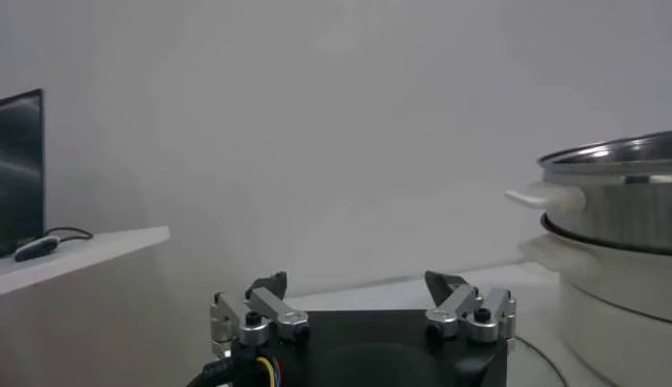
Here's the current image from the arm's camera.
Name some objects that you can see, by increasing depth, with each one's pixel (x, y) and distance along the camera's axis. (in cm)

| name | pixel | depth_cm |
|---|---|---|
| white steamer pot | [637, 282] | 27.2 |
| white steamer pot | [629, 349] | 29.1 |
| computer mouse | [43, 246] | 40.2 |
| black monitor | [21, 116] | 53.8 |

